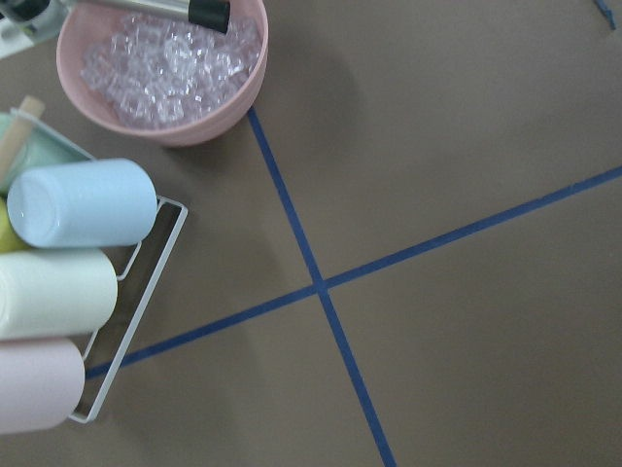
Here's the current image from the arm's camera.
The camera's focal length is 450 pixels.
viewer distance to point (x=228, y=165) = 47.6 cm
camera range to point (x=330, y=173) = 46.6 cm
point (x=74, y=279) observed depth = 33.4 cm
